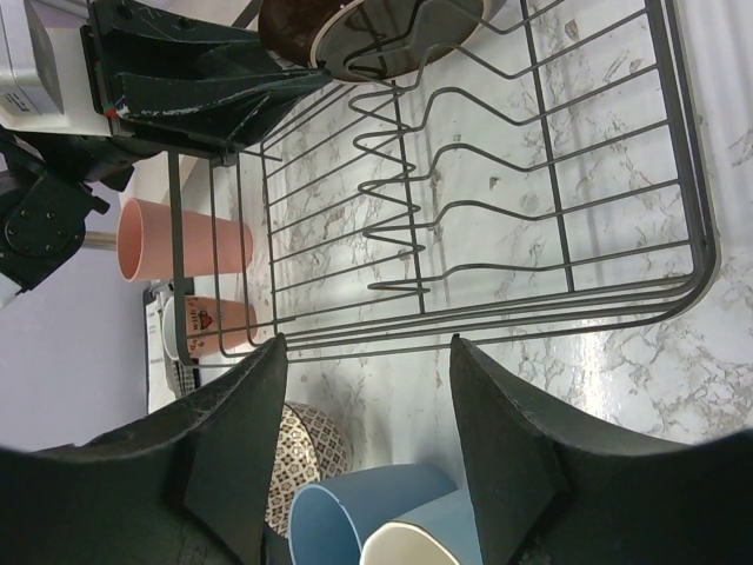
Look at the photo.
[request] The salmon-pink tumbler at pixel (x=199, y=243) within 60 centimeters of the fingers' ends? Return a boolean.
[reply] true
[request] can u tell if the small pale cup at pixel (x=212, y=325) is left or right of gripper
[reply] left
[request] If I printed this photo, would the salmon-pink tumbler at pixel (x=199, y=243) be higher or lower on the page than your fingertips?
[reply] higher
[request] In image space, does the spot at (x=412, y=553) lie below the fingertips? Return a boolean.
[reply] true
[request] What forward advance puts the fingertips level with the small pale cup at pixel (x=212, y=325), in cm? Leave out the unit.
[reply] 20.3
